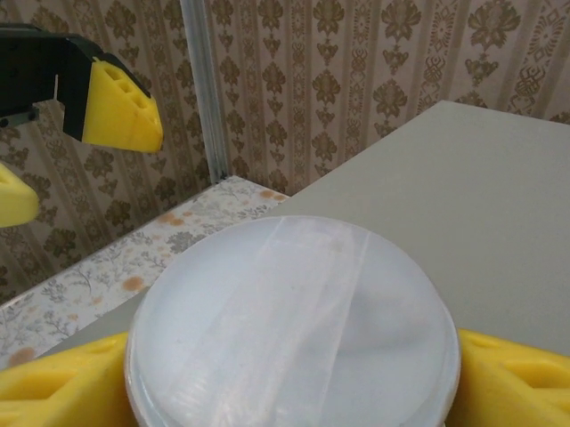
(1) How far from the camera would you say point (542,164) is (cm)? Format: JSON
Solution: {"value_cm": 31.3}
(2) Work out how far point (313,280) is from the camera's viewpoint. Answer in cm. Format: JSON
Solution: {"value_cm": 8.6}
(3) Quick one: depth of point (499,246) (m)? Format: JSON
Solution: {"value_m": 0.227}
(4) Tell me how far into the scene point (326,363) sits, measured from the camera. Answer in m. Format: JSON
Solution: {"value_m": 0.069}
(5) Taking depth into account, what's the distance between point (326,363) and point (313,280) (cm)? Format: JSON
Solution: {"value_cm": 2.1}
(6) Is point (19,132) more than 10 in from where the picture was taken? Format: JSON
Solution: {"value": true}
